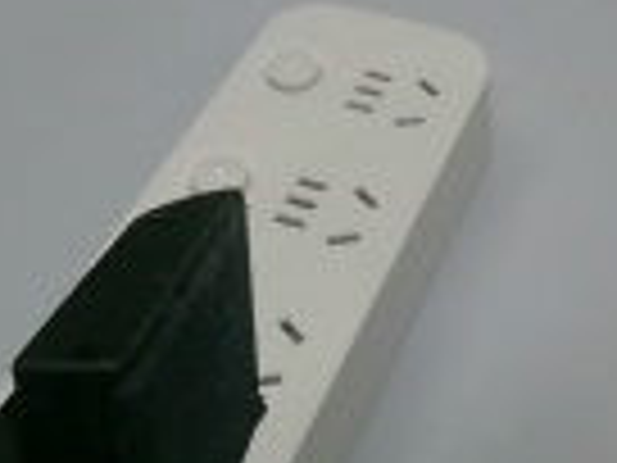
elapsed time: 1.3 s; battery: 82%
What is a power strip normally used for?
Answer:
plugging in electrical devices
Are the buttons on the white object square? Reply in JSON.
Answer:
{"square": false, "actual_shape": "round"}
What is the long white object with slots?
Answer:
It is a power strip.
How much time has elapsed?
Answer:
1.3 s
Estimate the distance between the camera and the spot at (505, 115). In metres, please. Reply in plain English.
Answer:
Judging by eye, the spot at (505, 115) is 0.303m from the camera.
